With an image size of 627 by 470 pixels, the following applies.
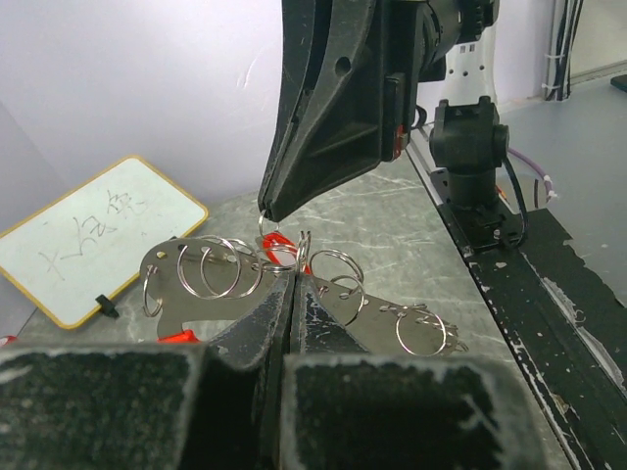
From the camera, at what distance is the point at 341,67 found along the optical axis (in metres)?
0.186

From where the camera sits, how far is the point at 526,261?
17.46 inches

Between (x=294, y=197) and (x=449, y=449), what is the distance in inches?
6.84

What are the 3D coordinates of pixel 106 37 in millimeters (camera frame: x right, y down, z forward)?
(-360, -349, 662)

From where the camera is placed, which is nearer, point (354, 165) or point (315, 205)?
point (354, 165)

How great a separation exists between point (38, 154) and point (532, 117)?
0.963m

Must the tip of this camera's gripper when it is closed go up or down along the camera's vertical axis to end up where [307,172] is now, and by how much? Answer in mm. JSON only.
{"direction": "up", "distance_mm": 52}

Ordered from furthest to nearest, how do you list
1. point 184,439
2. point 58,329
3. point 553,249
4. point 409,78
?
1. point 58,329
2. point 553,249
3. point 409,78
4. point 184,439

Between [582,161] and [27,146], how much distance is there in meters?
0.984

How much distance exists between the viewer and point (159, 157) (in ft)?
2.617

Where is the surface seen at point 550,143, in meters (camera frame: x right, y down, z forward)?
(0.380, -0.151, 0.608)

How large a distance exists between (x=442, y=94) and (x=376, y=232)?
0.676 feet

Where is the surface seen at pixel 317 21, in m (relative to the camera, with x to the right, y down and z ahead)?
(0.003, -0.107, 0.188)

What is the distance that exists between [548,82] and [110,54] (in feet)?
2.632

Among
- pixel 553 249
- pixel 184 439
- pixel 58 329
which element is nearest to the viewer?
pixel 184 439

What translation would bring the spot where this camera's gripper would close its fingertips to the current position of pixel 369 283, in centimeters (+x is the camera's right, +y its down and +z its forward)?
(7.2, 4.0, 34.3)

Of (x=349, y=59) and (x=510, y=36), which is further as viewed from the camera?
(x=510, y=36)

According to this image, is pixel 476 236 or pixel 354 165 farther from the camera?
pixel 476 236

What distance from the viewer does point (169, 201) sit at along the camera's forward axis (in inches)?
27.88

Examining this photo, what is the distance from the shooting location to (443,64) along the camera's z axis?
0.909 feet

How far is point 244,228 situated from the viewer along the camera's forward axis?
0.683 m

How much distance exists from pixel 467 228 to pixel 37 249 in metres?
0.655

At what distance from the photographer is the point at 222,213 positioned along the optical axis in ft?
2.454

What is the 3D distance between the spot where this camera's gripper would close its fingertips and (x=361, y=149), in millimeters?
106

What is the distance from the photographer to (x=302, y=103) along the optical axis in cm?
19.6

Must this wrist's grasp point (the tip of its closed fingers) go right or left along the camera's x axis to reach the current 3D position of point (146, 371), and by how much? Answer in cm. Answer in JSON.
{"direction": "left", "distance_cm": 1.6}

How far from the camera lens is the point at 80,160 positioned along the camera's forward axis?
79.6cm
